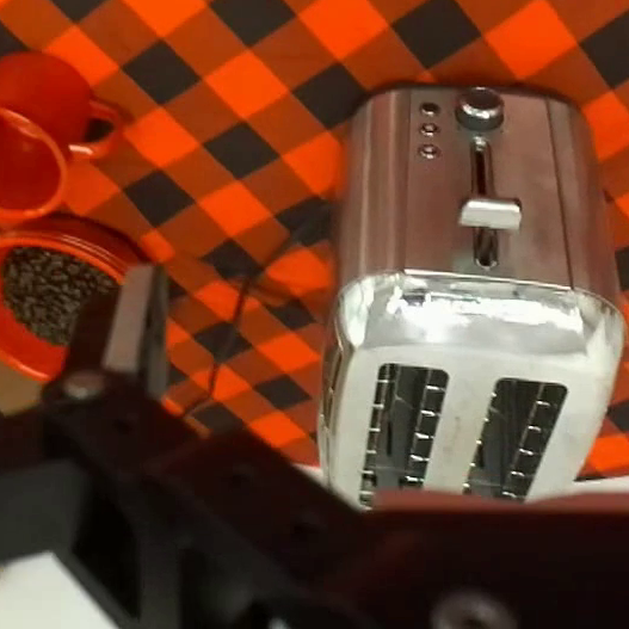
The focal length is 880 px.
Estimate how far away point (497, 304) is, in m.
0.443
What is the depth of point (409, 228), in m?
0.468
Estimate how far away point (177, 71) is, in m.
0.590
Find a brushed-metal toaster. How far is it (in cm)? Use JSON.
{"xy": [479, 322], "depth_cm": 44.6}
